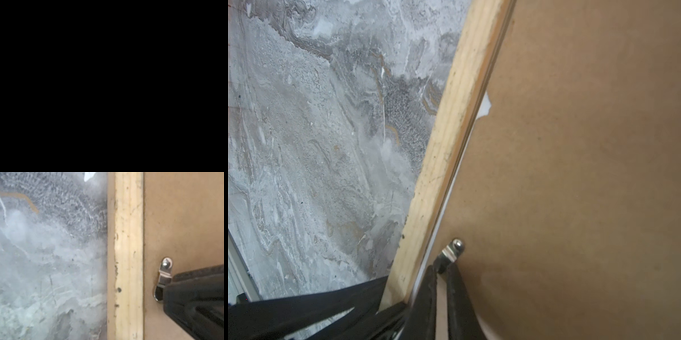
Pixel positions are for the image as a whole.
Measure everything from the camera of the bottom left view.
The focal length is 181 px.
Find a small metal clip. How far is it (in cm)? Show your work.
Location: (164, 270)
Edges: (159, 301), (168, 257)
Apparent size = sqrt((168 - 159)**2 + (301 - 257)**2) = 45 px
Actual size ~ 2.5 cm
Depth = focal length * actual size / apparent size = 181 * 2.5 / 45 = 10.1 cm
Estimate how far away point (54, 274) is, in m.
0.099
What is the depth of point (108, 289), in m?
0.097
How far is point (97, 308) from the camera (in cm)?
10.5
